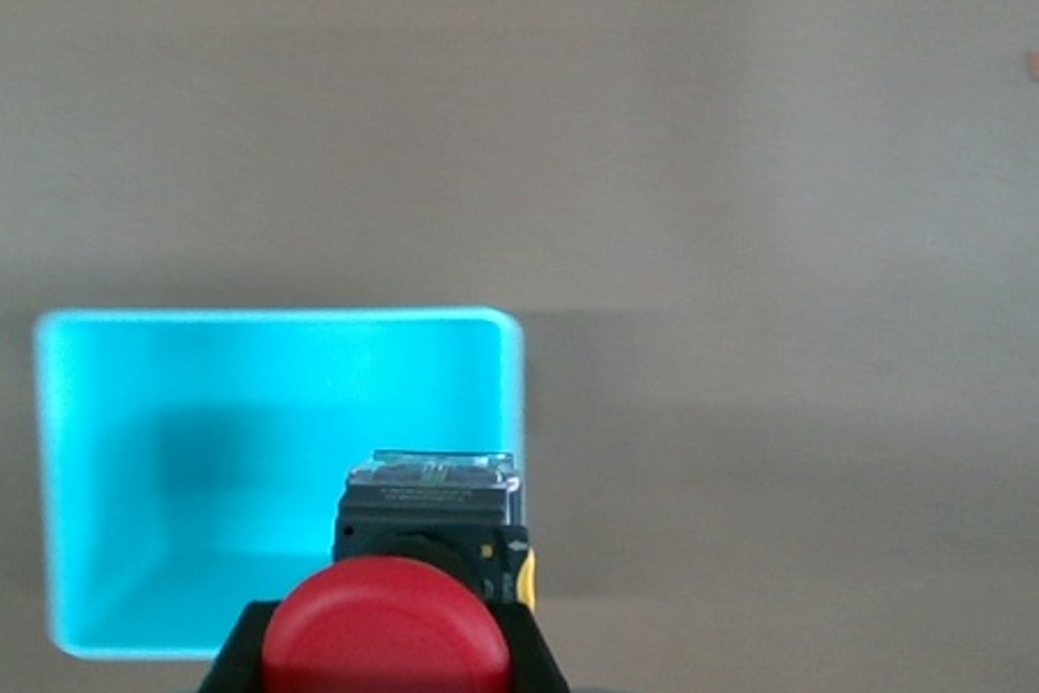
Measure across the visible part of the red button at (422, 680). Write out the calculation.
Physical size ≈ 3.6 cm
Opposite edges: (264, 680), (510, 680)
Size in the image = 510 − 264 = 246 px
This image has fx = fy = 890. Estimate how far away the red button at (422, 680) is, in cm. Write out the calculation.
Depth = focal length × physical size / size in the image = 890 × 3.6 / 246 = 13.0 cm
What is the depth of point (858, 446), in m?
0.335
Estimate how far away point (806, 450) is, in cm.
33.6
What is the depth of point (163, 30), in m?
0.328
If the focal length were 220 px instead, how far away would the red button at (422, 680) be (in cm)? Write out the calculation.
Depth = focal length × physical size / size in the image = 220 × 3.6 / 246 = 3.2 cm
